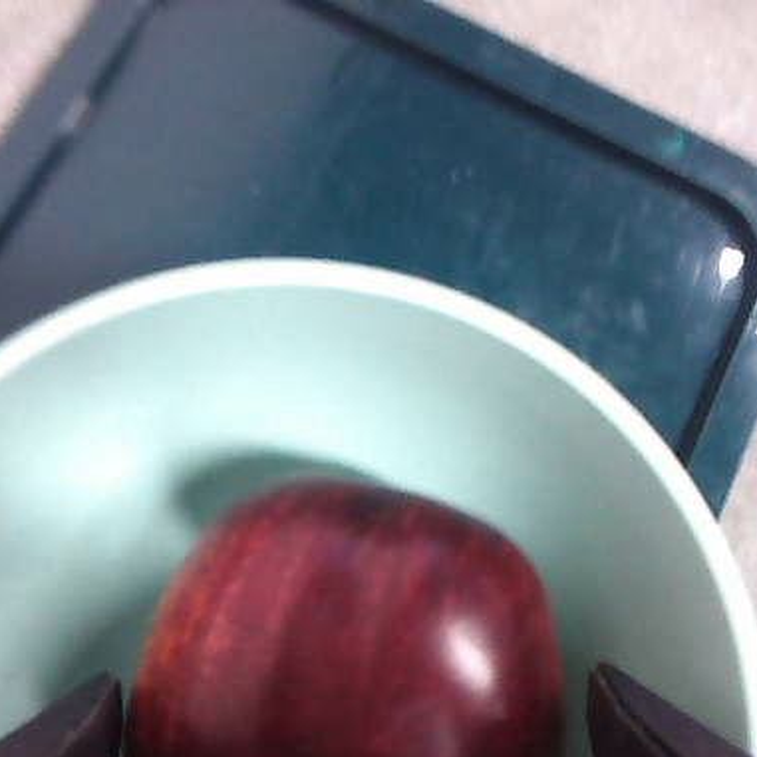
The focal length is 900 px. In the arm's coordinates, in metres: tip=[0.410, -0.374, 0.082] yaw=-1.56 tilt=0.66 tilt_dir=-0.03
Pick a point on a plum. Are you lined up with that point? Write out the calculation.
Plum: pixel (348, 706)
Where the gripper would land if lowered vertically: (366, 694)
Offset right in the picture: about -0.003 m
Offset up in the picture: about -0.002 m
Picture right, in the arm's axes = (cos(yaw), sin(yaw)) = (cos(-1.56), sin(-1.56)) = (0.011, -1.000)
Picture up, in the arm's axes = (-sin(yaw), cos(yaw)) = (1.000, 0.011)
Move = offset right * picture right + offset up * picture up = -0.003 * (0.011, -1.000) + (-0.002) * (1.000, 0.011) = (-0.002, 0.003) m
New position = tip + move = (0.410, -0.374) + (-0.002, 0.003) = (0.408, -0.371) m
Length of the move = sqrt((-0.002)^2 + 0.003^2) = 0.004 m
Lined up (within 0.02 m)? 0.004 < 0.02, so yes
